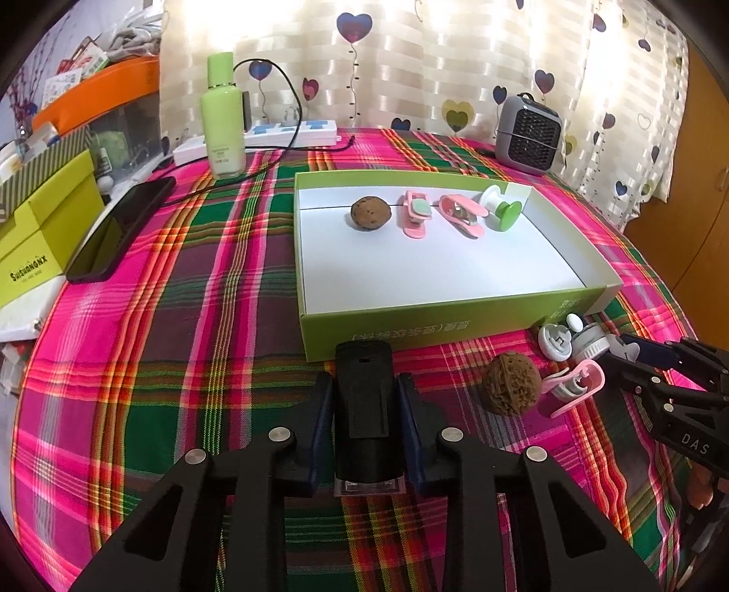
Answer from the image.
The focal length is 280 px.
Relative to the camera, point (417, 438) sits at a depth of 0.08 m.
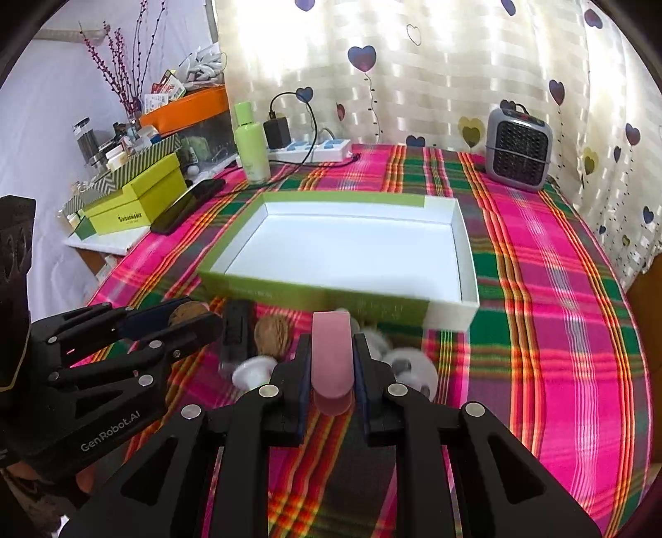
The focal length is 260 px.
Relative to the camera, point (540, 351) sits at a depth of 0.15 m.
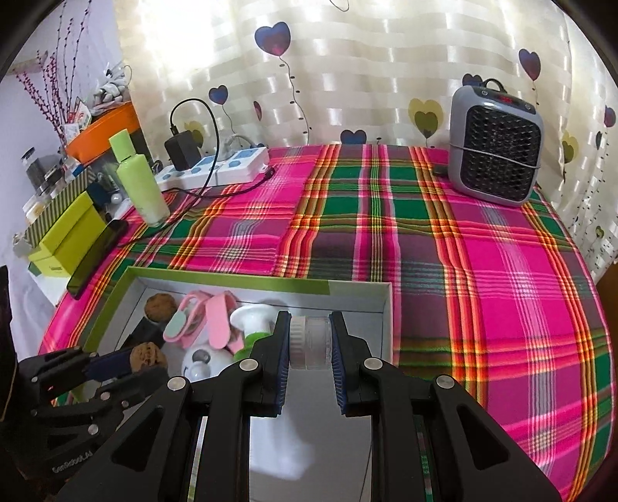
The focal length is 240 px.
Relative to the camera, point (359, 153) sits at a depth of 0.34 m.
